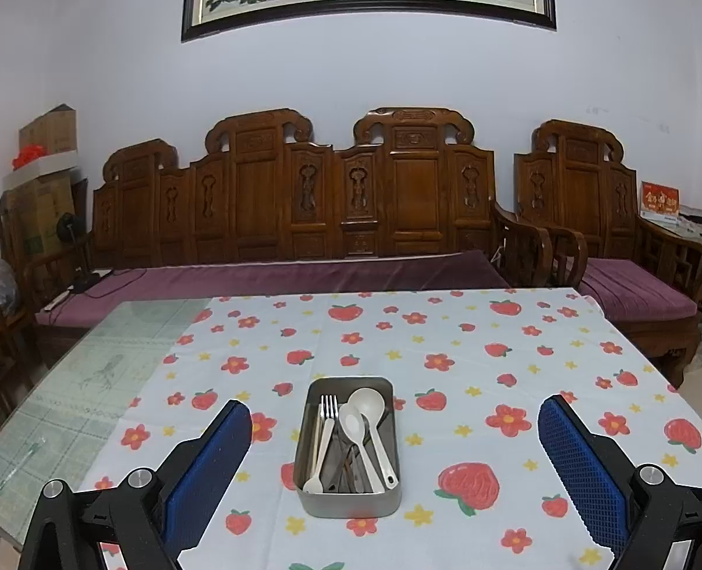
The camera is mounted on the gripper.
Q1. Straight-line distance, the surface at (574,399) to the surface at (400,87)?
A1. 1.42 m

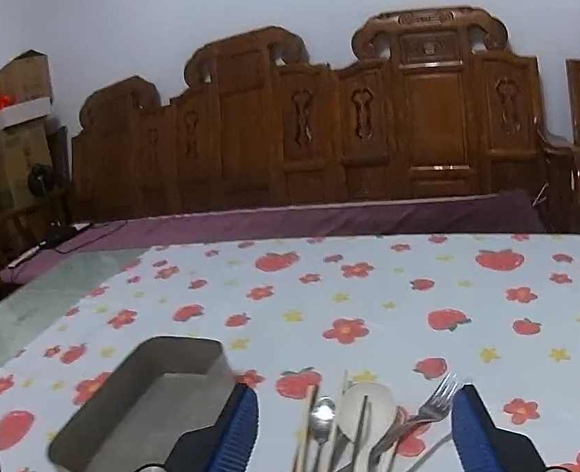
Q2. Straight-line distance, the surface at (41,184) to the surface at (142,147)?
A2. 0.54 m

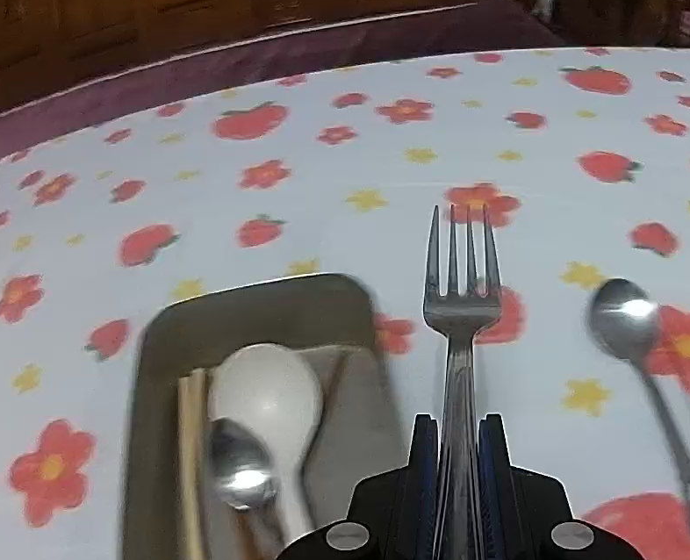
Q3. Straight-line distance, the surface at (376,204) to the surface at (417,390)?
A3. 0.17 m

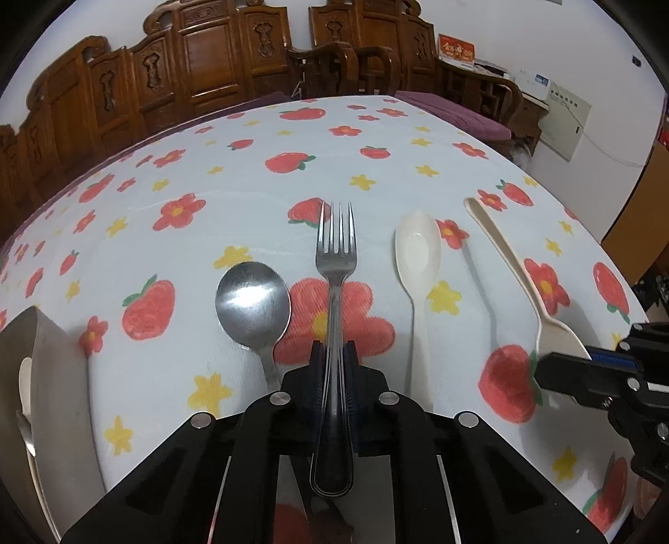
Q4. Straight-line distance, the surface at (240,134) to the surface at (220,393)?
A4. 0.35 m

